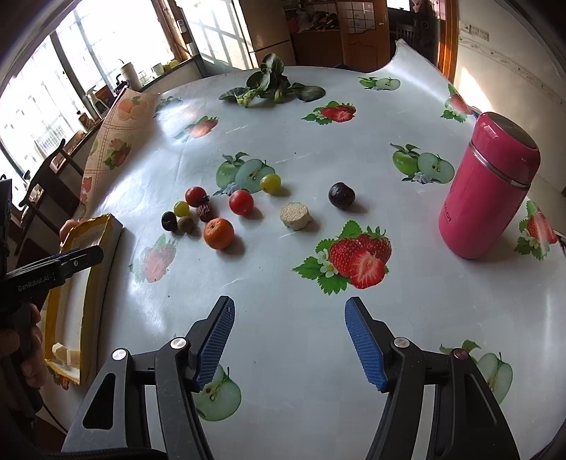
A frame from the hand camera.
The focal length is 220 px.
Distance, the pale round slice located at 295,216 to the pink flask located at 466,225?
1. 0.168 m
2. 0.439 m
3. 0.271 m
4. 0.710 m
1
To pick up the pale round slice located at 295,216, how wide is it across?
1. 0.030 m
2. 0.051 m
3. 0.018 m
1
Between the pink flask and the pale round slice located at 295,216, which is further from where the shot was taken?
1. the pale round slice
2. the pink flask
1
